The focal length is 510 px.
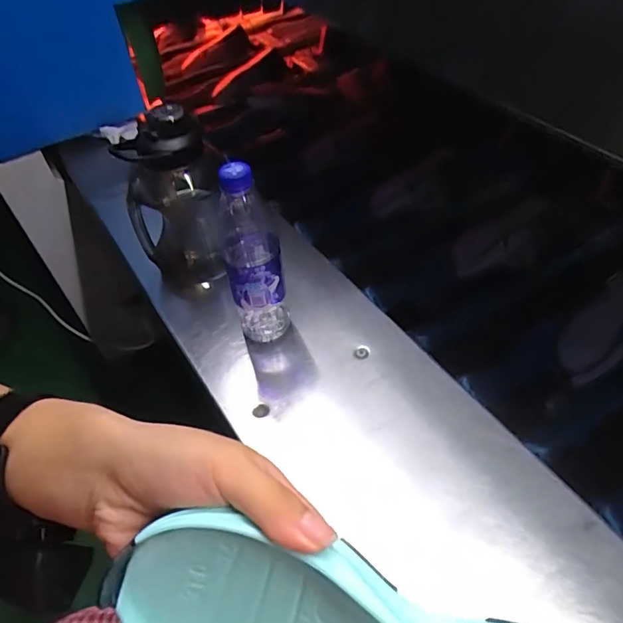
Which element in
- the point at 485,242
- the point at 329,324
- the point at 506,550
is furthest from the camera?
the point at 485,242

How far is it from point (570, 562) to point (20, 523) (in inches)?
16.84

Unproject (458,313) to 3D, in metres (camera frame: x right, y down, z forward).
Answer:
(0.193, 0.002, 0.666)

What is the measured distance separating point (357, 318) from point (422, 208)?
0.250m

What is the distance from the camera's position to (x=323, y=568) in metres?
0.200

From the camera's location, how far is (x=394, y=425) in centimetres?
53.8

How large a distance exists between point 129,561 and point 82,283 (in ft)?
3.942

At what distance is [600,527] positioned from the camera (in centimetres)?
45.6

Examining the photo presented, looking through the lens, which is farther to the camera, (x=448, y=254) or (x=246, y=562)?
(x=448, y=254)

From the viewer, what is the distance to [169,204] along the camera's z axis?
24.98 inches

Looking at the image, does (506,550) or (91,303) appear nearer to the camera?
(506,550)

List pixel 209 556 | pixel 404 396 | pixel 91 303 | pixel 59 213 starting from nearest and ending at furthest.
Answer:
1. pixel 209 556
2. pixel 404 396
3. pixel 59 213
4. pixel 91 303

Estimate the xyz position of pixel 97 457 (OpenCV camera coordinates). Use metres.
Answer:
(-0.095, 0.065, 0.225)

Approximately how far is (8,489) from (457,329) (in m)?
0.532

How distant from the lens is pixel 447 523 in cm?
47.2

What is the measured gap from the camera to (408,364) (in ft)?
1.902

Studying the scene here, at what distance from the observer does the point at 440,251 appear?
0.749 meters

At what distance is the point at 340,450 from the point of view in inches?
21.10

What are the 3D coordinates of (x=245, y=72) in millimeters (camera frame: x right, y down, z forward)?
(-146, -529, 1120)

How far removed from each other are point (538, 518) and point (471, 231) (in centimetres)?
42.7

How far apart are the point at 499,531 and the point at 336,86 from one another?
843 millimetres

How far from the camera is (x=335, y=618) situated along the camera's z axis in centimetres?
21.2

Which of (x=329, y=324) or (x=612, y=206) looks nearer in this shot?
(x=329, y=324)
